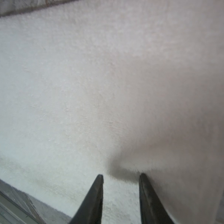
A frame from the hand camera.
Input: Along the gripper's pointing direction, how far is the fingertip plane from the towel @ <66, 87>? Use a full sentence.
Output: The approach depth from the fingertips to the towel @ <66, 87> is about 4.0 centimetres.
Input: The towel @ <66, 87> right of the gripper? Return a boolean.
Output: false
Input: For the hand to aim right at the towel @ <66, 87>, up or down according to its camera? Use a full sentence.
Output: For the fingers to point right at the towel @ <66, 87>, the wrist-cam view says move up.
